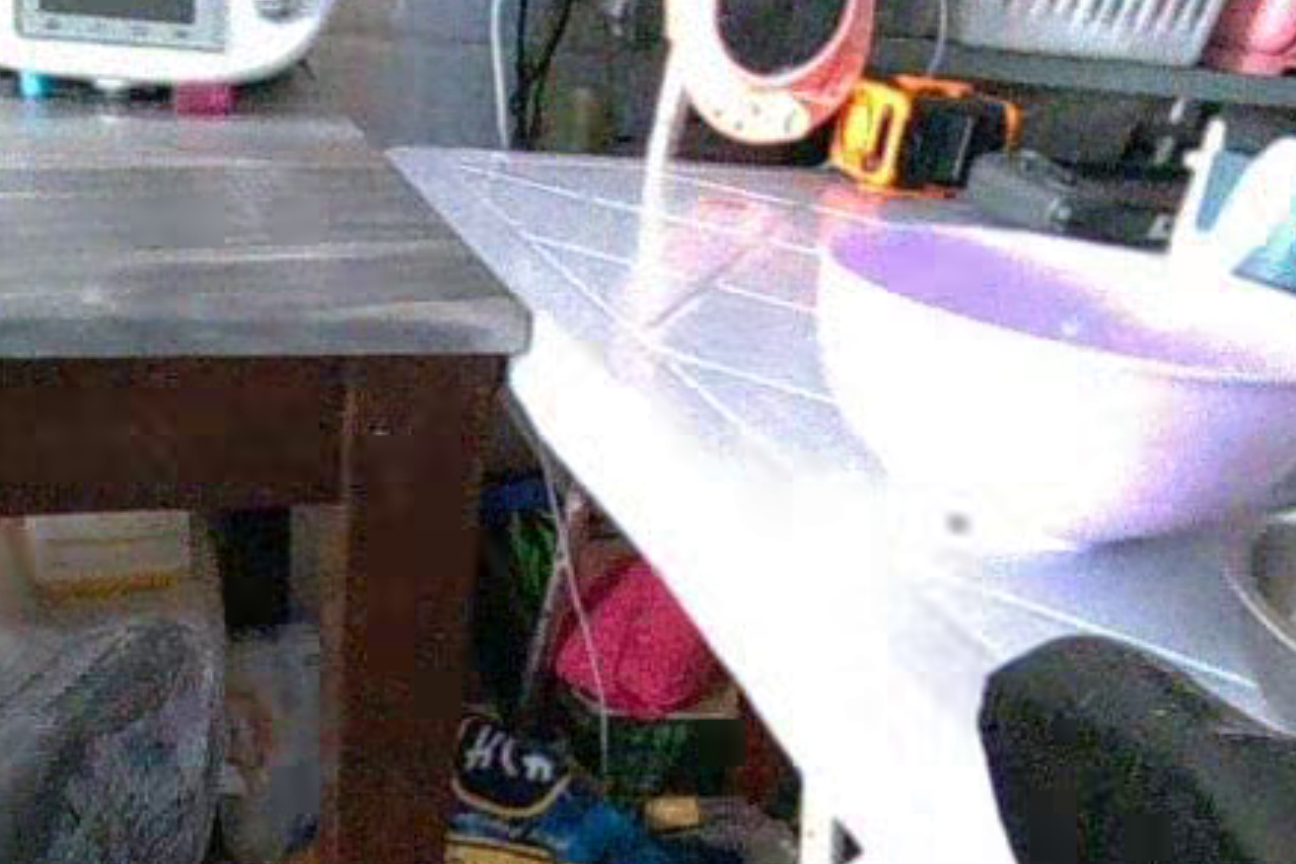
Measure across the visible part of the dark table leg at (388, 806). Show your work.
Physical size ≈ 6.1 cm
Opposite edges: (327, 800), (445, 812)
Apparent size = √((445 − 327)² + (812 − 800)²) = 119 px
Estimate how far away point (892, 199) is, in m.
0.744
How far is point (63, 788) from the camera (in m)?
0.072
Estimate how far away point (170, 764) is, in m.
0.088
